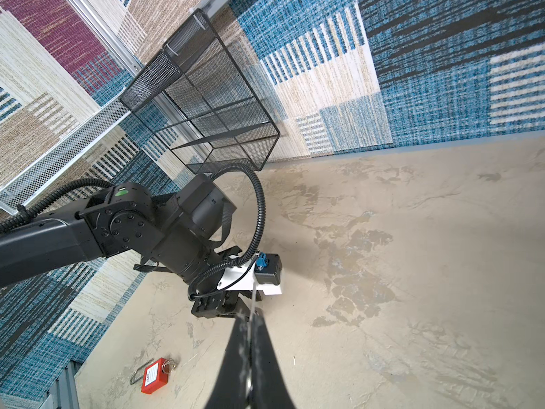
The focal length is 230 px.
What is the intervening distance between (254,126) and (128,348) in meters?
0.602

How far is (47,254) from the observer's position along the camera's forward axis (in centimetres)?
22.0

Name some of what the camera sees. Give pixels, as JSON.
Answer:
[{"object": "key", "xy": [255, 297]}]

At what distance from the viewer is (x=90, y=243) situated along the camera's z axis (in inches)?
9.20

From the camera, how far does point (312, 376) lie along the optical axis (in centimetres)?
30.6

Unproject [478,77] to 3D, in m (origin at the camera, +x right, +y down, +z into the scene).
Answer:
(0.303, -0.177, 0.375)

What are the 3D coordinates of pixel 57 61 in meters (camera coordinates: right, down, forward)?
(-0.581, -0.363, 0.557)

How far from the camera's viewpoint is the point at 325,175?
1.776 feet

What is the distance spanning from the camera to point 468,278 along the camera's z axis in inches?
11.66

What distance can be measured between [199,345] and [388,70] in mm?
574

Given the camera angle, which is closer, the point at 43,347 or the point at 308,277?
the point at 308,277

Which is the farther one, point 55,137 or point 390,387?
point 55,137

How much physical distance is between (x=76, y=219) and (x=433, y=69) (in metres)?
0.535

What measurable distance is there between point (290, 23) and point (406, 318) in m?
0.477

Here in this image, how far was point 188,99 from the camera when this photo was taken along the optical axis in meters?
0.684

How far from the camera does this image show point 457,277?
302mm

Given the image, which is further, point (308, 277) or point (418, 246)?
point (308, 277)

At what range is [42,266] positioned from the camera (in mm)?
222
